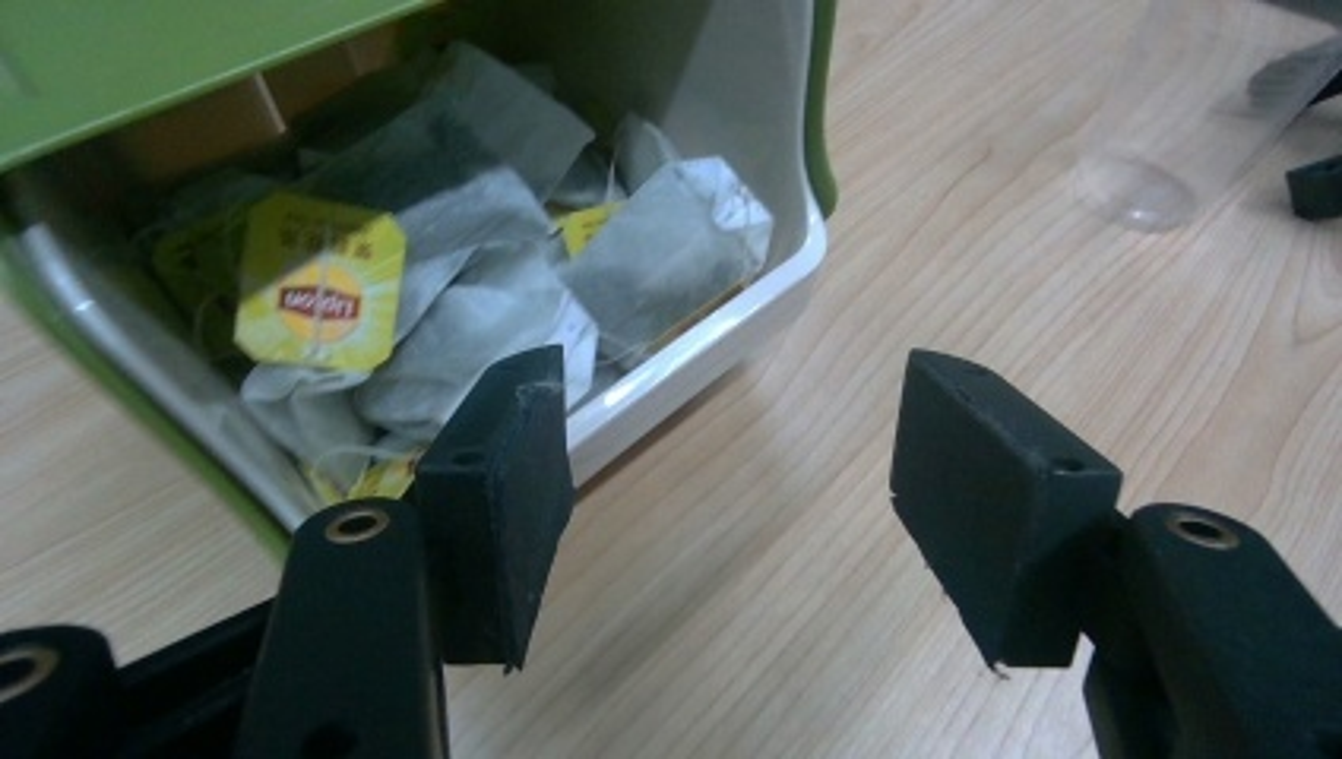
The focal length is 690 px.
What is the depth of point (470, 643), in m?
0.077
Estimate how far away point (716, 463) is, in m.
0.204
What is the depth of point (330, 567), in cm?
6.3
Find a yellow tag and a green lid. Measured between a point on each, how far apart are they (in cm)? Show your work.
Yellow tag: pixel (324, 248), depth: about 13.5 cm
Green lid: pixel (106, 58), depth: about 9.2 cm
Difference across the image: about 1.9 cm
Depth difference = 13.5 - 9.2 = 4.3 cm
Straight-line distance = sqrt(difference across the image^2 + depth difference^2) = sqrt(1.9^2 + 4.3^2) = 4.7 cm
